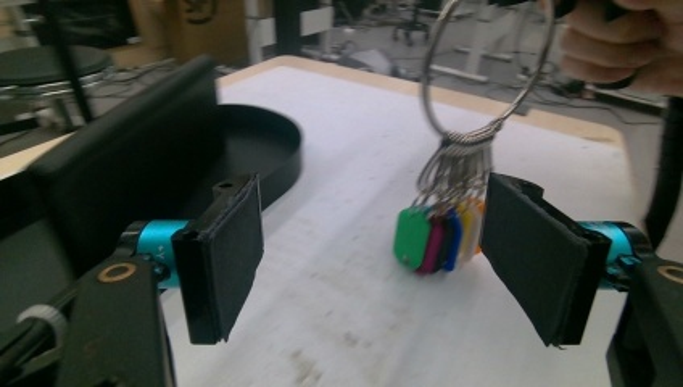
In this image, the depth of pixel (293, 365) is roughly 18.7 cm.
In camera coordinates, pixel (58, 49) has a depth of 24.3 cm.
The extra depth of pixel (405, 57) over pixel (480, 323) is 258.2 cm.
distance from pixel (134, 102) to pixel (426, 242) is roughly 20.4 cm
Measured point to point, pixel (405, 57) and pixel (356, 115) are 259.6 cm apart.
Checking pixel (134, 102) against pixel (356, 115), the farther from the camera turns out to be pixel (356, 115).
